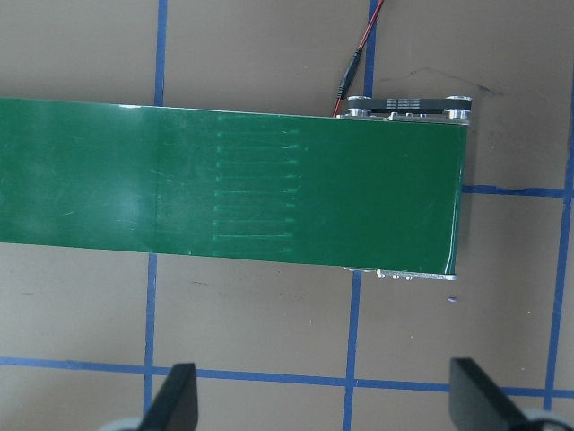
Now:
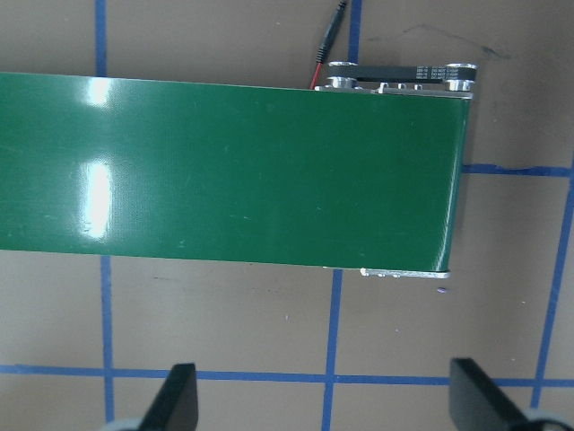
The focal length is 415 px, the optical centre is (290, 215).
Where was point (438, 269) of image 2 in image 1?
[446, 272]
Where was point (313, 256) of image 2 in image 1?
[334, 257]
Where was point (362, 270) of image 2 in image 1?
[378, 272]
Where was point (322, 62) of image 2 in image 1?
[342, 98]
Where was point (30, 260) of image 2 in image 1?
[88, 265]
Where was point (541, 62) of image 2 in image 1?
[530, 98]
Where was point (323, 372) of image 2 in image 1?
[343, 375]
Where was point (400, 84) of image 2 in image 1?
[407, 113]
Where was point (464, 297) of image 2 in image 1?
[472, 306]
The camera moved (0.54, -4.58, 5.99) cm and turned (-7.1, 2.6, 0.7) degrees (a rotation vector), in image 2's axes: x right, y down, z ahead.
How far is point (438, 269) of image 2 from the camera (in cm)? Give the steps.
In image 1: (446, 272)
Lens distortion: small
Corrected for the turn = (446, 272) rotated by (7.1, -2.6, -0.7) degrees = (424, 218)
Disparity in y = 218 - 269 = -51 px
Pixels from centre = 218 - 215 = 3 px
Depth = (focal length · move down - pixels from centre · move ahead) / disparity = (415 · (-4.58) - 3 · 5.99) / (-51) = (-1900.7 - 17.97) / (-51) = -1918.67 / (-51) = 37.6 cm
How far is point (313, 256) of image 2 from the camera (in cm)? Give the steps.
In image 1: (334, 257)
Lens distortion: small
Corrected for the turn = (334, 257) rotated by (7.1, -2.6, -0.7) degrees = (315, 205)
Disparity in y = 205 - 256 = -51 px
Pixels from centre = 205 - 215 = -10 px
Depth = (focal length · move down - pixels from centre · move ahead) / disparity = (415 · (-4.58) - (-10) · 5.99) / (-51) = (-1900.7 - (-59.9)) / (-51) = -1840.8 / (-51) = 36.1 cm
